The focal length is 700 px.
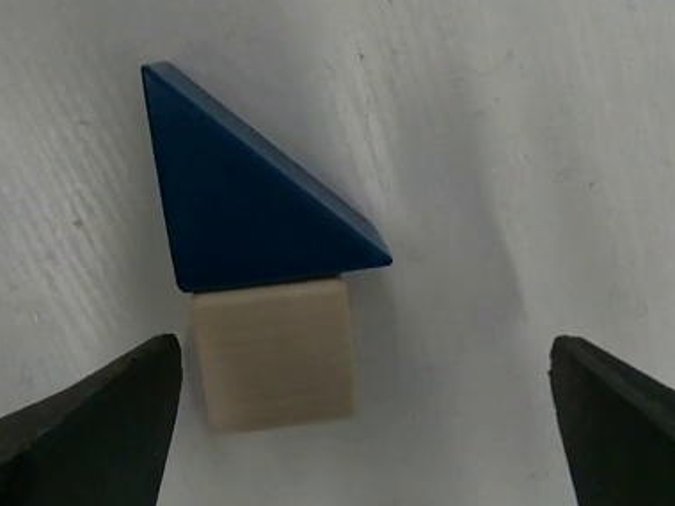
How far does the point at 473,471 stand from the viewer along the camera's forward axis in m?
0.170

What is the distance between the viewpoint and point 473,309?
0.154 meters

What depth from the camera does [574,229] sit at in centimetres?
15.0

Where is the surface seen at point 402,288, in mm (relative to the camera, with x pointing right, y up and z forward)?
(14, -8, 152)

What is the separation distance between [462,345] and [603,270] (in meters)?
0.035

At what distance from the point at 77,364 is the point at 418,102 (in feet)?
0.299

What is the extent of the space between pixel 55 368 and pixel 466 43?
0.109 meters

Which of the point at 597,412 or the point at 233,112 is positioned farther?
the point at 233,112

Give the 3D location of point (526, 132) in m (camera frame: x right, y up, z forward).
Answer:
(0.039, 0.025, 0.143)

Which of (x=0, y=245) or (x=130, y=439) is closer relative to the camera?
(x=130, y=439)

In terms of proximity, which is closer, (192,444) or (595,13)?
(595,13)

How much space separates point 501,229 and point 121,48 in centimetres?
8.4

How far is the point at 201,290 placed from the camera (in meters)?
0.128

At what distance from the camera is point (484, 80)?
139mm

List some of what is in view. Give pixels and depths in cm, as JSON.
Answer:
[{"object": "pale wooden cube", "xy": [272, 352], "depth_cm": 13.2}, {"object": "smooth blue wedge", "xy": [249, 194], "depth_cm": 12.3}]

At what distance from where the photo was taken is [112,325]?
0.151 m

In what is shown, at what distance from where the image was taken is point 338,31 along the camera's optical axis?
0.443 ft

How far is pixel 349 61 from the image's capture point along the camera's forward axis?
0.137 m
